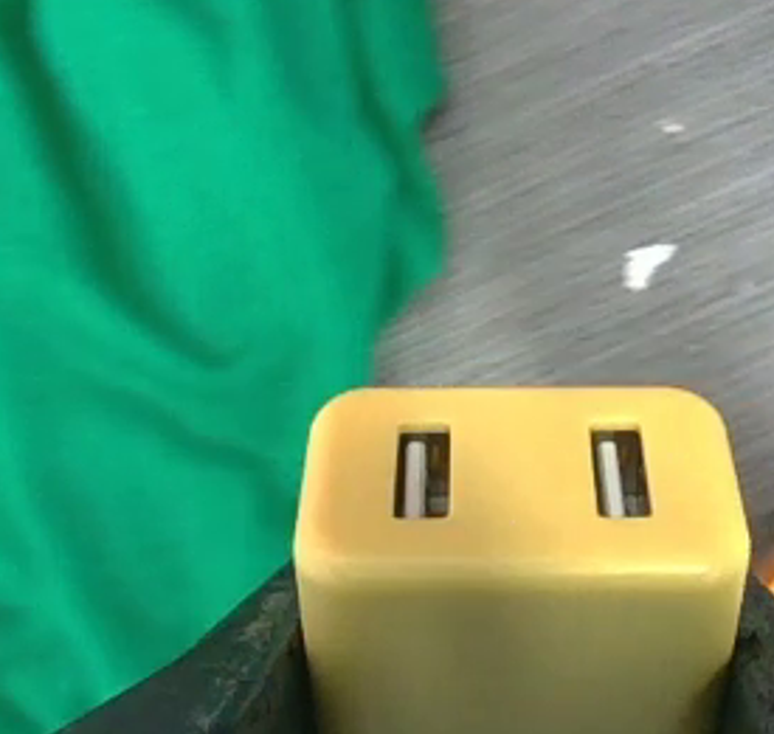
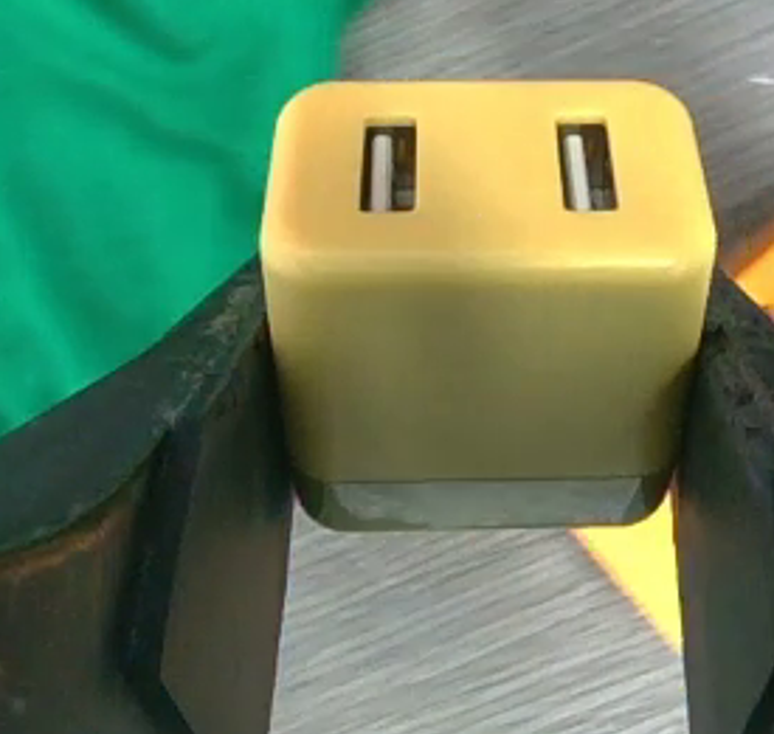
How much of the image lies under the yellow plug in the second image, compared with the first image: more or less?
more

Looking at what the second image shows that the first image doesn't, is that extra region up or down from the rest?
down

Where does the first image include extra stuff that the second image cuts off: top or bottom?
top

